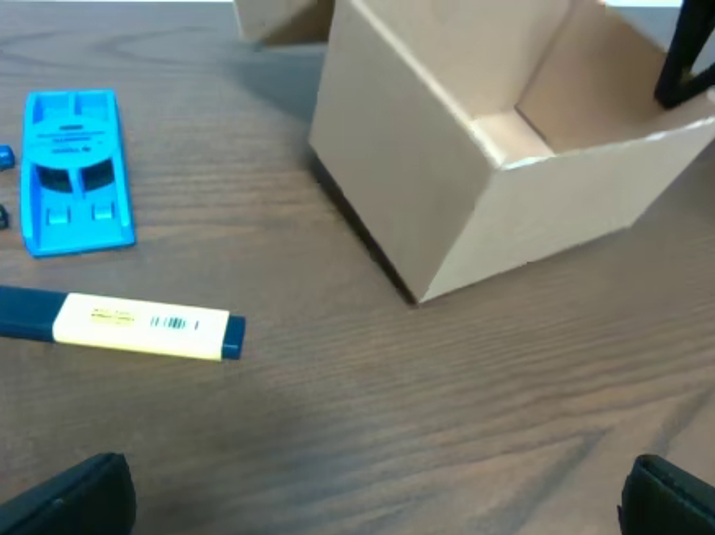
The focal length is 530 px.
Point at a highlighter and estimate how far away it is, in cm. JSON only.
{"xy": [30, 313], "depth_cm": 23.6}
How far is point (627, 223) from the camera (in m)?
0.340
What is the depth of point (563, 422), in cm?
26.2
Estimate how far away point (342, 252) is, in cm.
31.8
